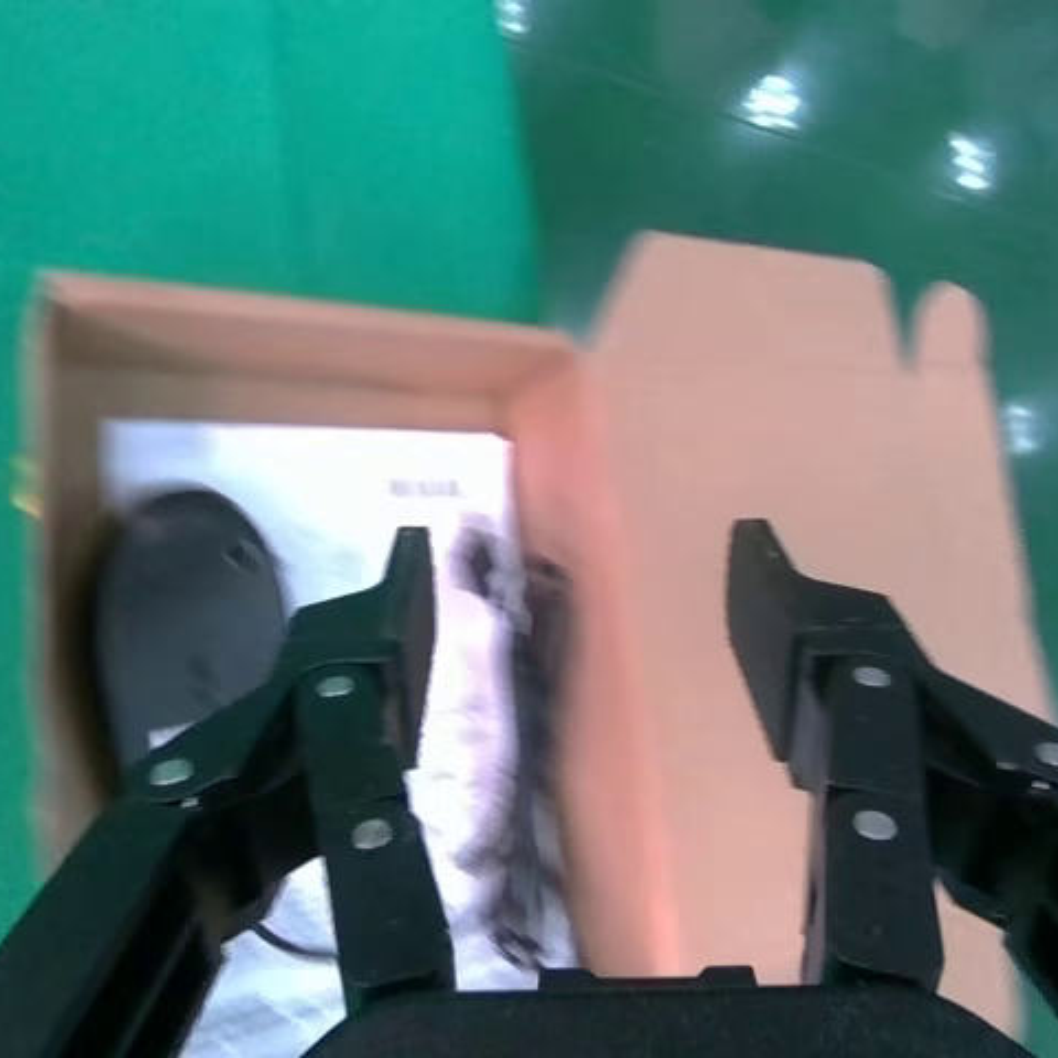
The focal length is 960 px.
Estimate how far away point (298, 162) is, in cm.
35.2
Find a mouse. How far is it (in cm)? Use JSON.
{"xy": [181, 616], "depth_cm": 26.9}
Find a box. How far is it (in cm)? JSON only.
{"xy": [294, 340], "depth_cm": 30.2}
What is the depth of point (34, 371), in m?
0.279
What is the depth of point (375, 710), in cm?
11.0
